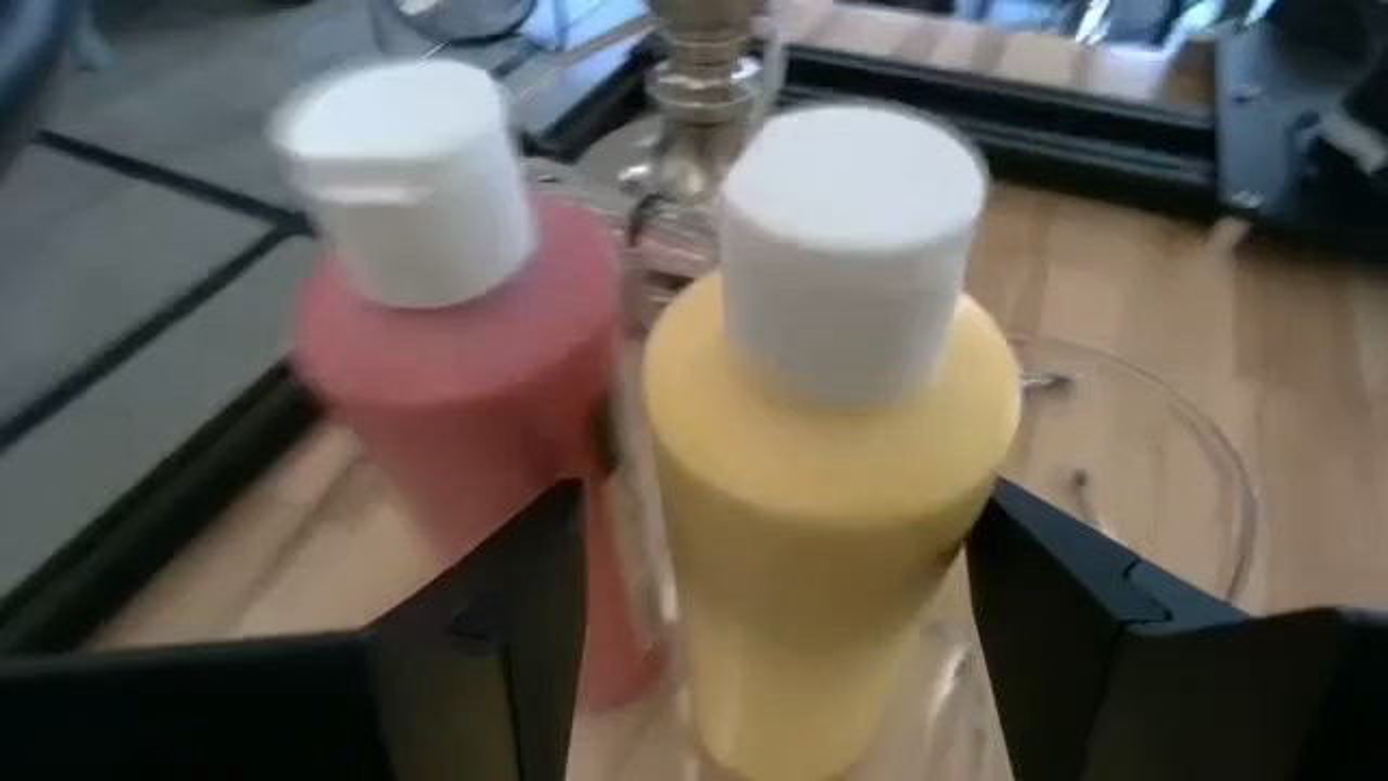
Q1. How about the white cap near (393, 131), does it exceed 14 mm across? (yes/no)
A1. Yes.

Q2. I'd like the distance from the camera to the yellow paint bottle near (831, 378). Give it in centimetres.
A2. 7.4 cm.

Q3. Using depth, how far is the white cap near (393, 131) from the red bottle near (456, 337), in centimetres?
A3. 2.6 cm.

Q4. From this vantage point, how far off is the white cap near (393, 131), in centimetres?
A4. 8.2 cm.

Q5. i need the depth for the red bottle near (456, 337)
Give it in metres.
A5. 0.094 m.

